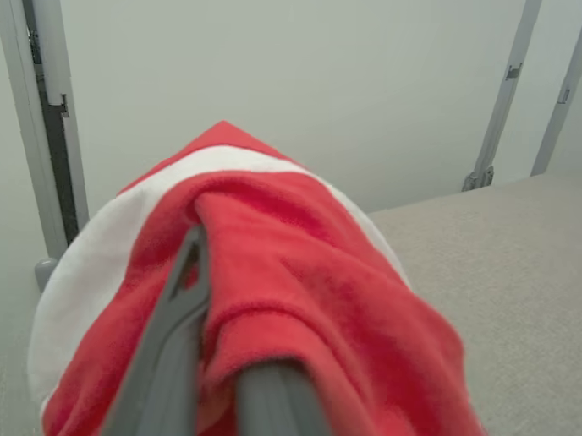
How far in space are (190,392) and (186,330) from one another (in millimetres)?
11

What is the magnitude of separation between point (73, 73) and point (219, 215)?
1.818 feet

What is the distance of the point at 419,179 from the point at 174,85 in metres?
0.700

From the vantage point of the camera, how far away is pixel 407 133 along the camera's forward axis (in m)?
0.987

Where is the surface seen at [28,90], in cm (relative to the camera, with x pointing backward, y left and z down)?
(-49.9, 35.0, -17.1)

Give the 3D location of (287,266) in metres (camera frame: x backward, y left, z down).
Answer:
(-0.081, 0.001, 0.010)

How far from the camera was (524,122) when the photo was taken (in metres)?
1.093

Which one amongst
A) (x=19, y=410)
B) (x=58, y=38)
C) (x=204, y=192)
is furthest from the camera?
(x=58, y=38)

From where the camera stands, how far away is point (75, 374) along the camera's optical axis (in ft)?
0.322

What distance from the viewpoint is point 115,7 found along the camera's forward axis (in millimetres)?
516

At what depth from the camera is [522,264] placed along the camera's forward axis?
48.2 centimetres

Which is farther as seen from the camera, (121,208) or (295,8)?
(295,8)

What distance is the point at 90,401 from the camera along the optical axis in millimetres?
96

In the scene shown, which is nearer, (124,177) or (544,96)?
(124,177)

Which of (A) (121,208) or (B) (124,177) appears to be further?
(B) (124,177)

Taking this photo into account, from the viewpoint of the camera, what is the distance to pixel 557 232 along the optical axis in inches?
21.98

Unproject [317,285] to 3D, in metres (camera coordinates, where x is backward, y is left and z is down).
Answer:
(-0.084, -0.005, 0.013)

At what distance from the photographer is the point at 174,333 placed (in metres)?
0.067

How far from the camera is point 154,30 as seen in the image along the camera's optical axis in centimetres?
56.0

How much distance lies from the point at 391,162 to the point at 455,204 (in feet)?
1.340

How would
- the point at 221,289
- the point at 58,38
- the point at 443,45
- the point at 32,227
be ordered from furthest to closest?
the point at 443,45 > the point at 32,227 > the point at 58,38 > the point at 221,289

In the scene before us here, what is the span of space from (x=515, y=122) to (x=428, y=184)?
25.1cm

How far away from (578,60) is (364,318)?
1113 millimetres
